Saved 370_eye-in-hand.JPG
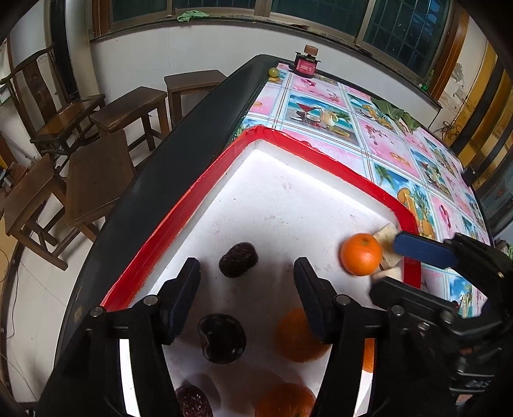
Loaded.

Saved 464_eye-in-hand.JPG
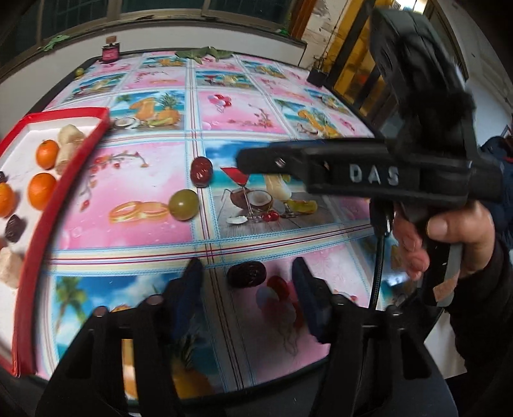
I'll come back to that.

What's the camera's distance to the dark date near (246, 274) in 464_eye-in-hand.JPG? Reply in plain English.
Looks like 5.1 in.
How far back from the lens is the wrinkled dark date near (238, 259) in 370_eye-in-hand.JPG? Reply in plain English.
Its depth is about 4.8 in.
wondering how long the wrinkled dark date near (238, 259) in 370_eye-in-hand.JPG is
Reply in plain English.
around 1.1 in
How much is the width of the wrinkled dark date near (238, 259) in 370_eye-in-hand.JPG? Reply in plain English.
Maybe 0.7 in.
